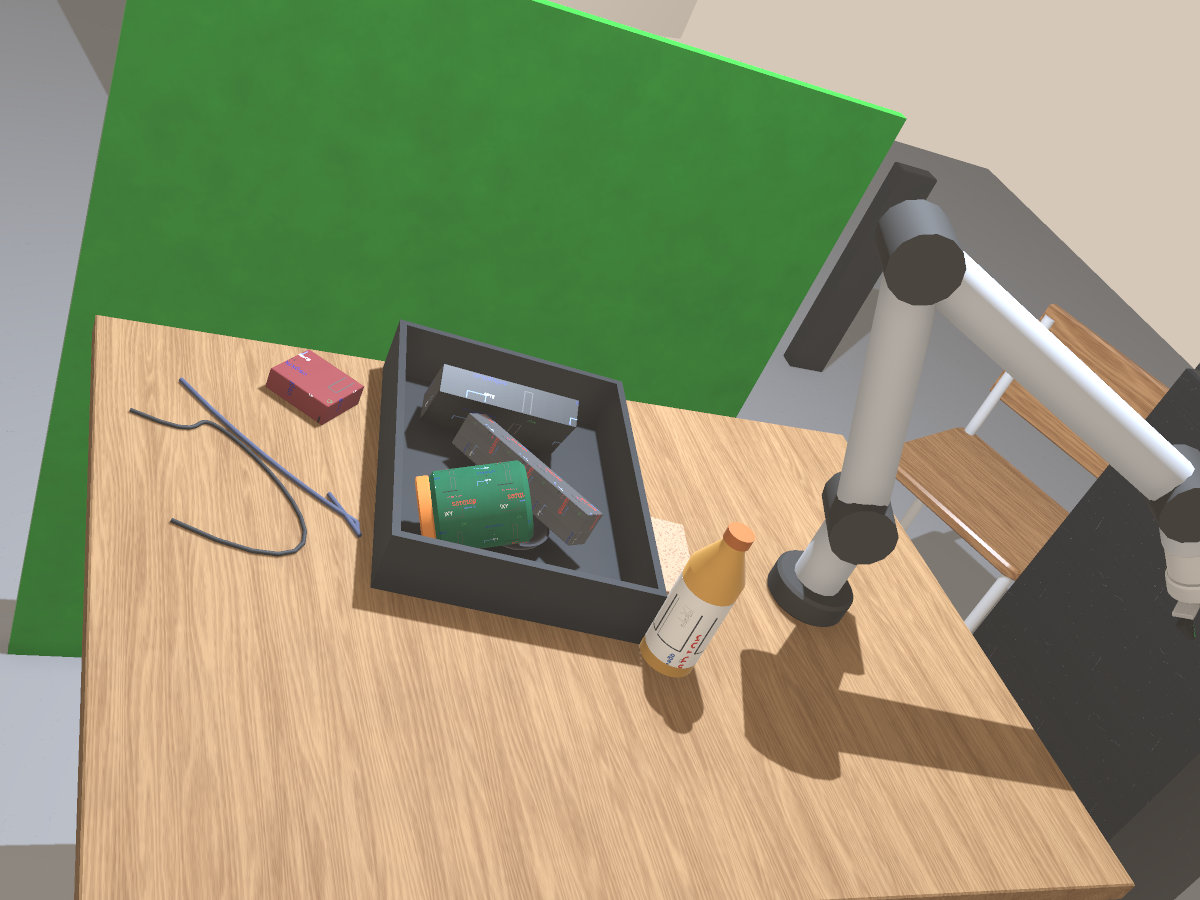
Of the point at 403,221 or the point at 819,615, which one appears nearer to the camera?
the point at 819,615

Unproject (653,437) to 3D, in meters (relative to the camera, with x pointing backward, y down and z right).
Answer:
(-1.688, -0.017, 0.073)

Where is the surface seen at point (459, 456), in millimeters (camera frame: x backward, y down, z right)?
(-1477, 8, -168)

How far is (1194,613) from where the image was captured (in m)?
1.463

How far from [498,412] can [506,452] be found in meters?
0.073

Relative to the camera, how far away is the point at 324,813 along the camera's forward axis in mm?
1027

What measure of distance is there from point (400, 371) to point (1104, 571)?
1.461 m

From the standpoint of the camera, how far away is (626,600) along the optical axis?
1302mm

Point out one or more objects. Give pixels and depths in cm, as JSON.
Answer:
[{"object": "box", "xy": [314, 386], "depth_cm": 142.9}]

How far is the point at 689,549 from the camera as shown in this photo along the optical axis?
1.518 meters

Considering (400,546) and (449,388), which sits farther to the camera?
(449,388)

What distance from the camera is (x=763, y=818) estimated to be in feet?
3.992

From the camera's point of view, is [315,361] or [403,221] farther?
[403,221]

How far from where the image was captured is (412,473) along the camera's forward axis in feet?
4.649

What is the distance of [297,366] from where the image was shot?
4.744ft

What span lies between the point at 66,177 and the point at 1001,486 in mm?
2551

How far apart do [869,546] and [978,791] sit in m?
0.295

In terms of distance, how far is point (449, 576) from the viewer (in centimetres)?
125.4
